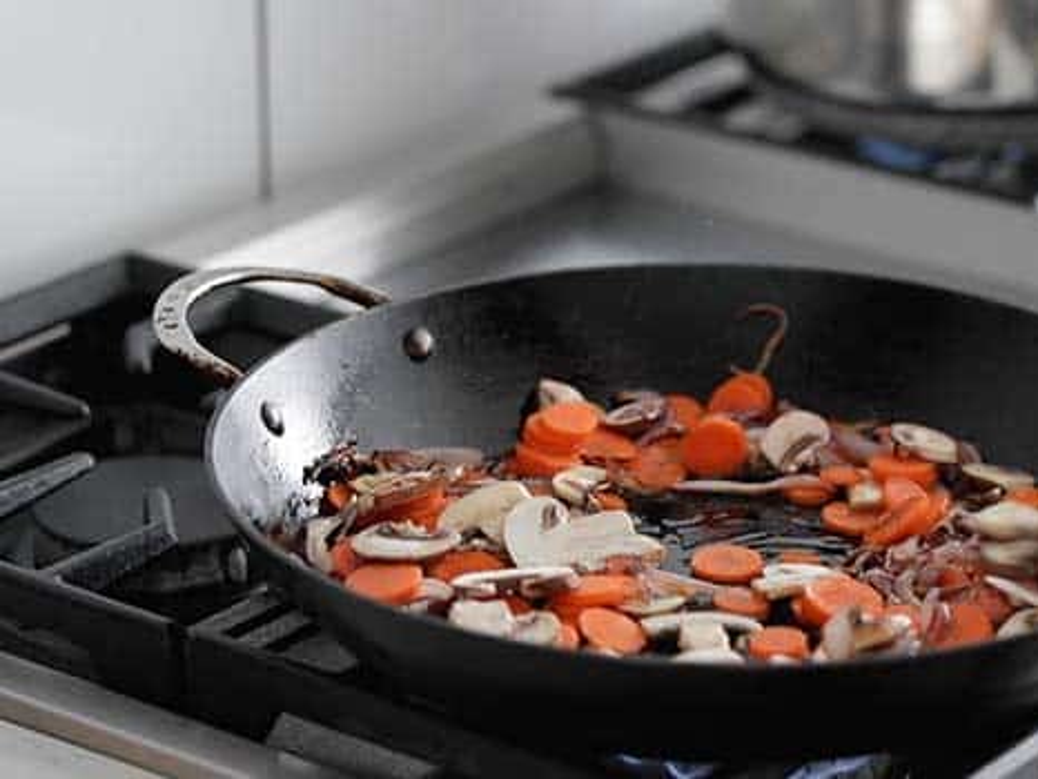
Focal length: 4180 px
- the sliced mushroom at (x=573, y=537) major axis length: 0.05 meters
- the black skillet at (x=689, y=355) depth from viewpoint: 1.41 meters
